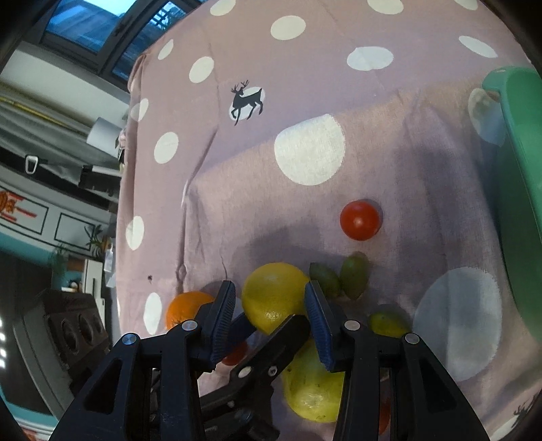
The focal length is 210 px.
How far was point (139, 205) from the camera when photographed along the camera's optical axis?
371 millimetres

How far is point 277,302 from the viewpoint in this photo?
0.388ft

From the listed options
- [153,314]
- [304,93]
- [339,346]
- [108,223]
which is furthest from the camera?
[108,223]

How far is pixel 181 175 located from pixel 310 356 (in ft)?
1.083

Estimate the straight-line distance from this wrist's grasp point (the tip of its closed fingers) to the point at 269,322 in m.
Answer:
0.021

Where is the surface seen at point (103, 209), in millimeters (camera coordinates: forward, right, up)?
(1827, -1892, 254)

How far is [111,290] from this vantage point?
1.503 meters

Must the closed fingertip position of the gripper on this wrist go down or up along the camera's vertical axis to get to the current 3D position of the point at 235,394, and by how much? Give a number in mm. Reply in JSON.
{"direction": "down", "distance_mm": 29}

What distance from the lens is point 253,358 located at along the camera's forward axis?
3.45 inches

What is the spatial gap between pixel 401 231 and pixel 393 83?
0.169 meters

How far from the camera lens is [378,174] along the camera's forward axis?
0.458 ft

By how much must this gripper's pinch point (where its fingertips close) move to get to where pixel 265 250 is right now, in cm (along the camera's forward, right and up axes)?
(6.0, -0.4, 2.0)

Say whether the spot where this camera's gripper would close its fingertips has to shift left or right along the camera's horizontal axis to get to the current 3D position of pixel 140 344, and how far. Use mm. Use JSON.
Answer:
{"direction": "left", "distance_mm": 51}

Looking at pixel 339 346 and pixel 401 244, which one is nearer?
pixel 339 346

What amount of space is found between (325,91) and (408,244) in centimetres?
19.8

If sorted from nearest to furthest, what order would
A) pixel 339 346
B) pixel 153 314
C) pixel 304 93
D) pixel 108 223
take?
pixel 339 346
pixel 304 93
pixel 153 314
pixel 108 223

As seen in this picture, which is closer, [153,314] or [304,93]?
[304,93]

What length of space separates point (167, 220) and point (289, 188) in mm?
227

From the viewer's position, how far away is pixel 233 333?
0.477ft

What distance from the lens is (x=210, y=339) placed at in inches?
2.79

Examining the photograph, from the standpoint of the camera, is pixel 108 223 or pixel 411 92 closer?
pixel 411 92

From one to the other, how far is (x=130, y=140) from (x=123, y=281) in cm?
32.1

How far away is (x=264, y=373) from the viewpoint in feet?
0.258

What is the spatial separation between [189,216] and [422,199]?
23.0cm

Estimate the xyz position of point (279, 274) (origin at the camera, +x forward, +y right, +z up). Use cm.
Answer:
(12.9, 0.6, -2.6)

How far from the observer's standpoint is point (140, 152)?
0.383 meters

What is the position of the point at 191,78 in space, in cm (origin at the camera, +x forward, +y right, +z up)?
(33.2, -16.6, 32.7)
